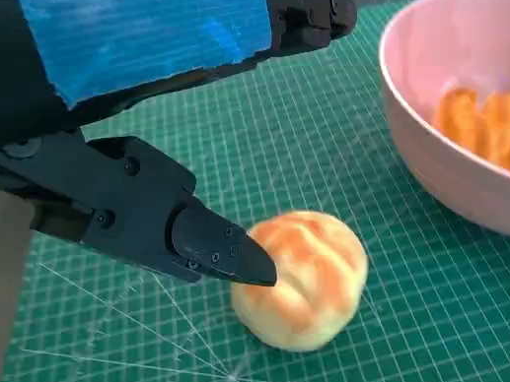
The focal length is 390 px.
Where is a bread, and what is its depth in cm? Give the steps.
Location: (318, 254)
Endpoints: (277, 346), (322, 214)
Apparent span = √((322 - 277)² + (346 - 214)²) = 139 px
Physical span ≈ 7.6 cm
Distance = focal length × physical span / apparent span = 390 × 7.6 / 139 = 21.3 cm
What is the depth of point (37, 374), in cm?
21.3
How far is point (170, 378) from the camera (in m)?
0.208
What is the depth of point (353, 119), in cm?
33.2
